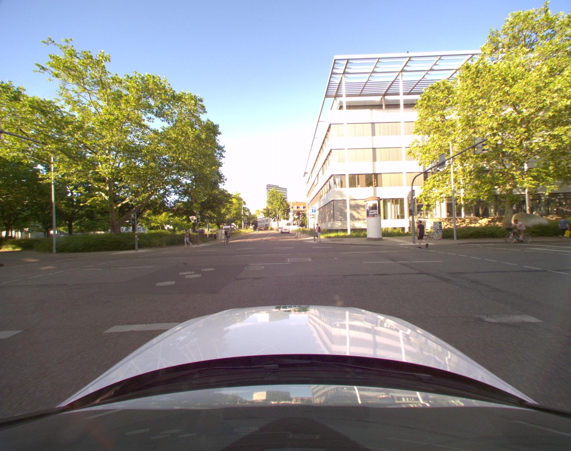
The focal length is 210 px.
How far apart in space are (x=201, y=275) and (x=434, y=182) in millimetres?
23106

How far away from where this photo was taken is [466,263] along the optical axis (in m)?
7.99

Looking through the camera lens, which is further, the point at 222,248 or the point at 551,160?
the point at 551,160

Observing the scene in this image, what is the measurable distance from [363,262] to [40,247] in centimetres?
3031

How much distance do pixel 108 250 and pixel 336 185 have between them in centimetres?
3086

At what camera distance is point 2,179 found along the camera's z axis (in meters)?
21.9

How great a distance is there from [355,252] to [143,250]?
17.6m

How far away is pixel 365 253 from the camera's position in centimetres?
1156

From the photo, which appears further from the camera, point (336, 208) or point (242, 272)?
point (336, 208)

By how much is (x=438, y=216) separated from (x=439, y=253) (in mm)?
25611

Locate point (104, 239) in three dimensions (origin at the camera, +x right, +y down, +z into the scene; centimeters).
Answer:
(-1643, 129, 1895)

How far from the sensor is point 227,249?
54.3 ft

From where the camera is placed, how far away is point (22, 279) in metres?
7.59

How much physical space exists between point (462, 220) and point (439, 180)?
29.9ft

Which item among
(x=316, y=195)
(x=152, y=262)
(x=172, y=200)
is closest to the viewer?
(x=152, y=262)

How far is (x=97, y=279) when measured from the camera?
277 inches

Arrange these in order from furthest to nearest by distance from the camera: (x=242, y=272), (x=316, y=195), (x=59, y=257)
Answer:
(x=316, y=195)
(x=59, y=257)
(x=242, y=272)

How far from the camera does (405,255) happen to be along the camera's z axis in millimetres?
10364

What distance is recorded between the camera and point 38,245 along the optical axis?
71.9 ft

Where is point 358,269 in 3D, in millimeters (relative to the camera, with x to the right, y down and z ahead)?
(2373, 1531, 7327)

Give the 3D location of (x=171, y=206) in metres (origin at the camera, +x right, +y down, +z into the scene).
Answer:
(-16.01, -2.35, 29.10)

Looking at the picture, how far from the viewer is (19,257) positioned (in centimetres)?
1648

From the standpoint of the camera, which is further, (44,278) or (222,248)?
(222,248)
